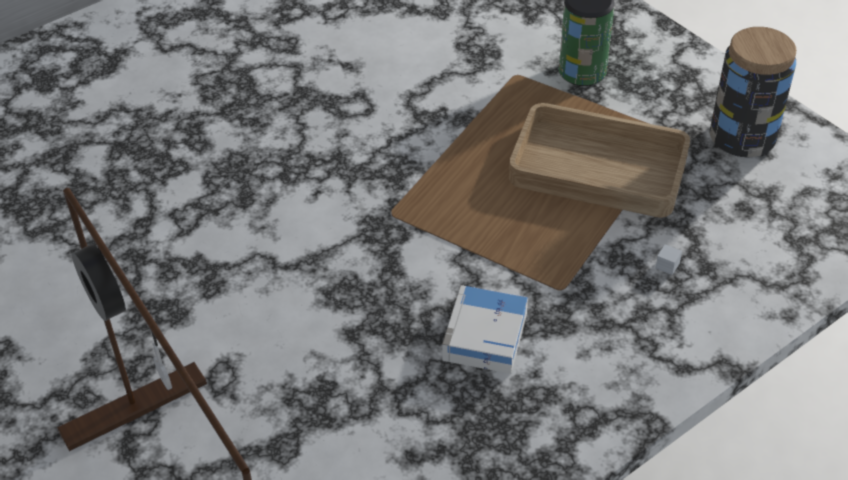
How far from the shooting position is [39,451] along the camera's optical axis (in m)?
1.31

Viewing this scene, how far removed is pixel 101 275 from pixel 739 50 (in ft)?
2.75

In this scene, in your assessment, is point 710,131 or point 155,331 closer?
point 155,331

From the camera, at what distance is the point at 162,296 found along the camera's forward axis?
1455 millimetres

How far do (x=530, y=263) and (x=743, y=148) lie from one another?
33.3 cm

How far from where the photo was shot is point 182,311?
1.44m

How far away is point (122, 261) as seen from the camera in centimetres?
149.4

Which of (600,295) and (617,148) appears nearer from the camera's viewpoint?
(600,295)

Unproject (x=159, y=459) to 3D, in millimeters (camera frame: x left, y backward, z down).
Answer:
(276, -1301, 229)

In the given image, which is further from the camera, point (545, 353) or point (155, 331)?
point (545, 353)

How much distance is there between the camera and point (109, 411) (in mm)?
1329

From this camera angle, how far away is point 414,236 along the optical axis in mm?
1516

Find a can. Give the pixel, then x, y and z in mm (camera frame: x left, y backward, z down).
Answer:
[585, 40], at (-213, -1645, -264)

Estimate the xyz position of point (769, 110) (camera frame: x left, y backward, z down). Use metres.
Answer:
(-0.428, -1.541, -0.160)

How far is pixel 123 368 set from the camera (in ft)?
4.23

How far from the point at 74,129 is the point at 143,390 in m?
0.47

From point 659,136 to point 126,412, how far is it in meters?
0.75

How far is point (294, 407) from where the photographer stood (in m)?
1.34
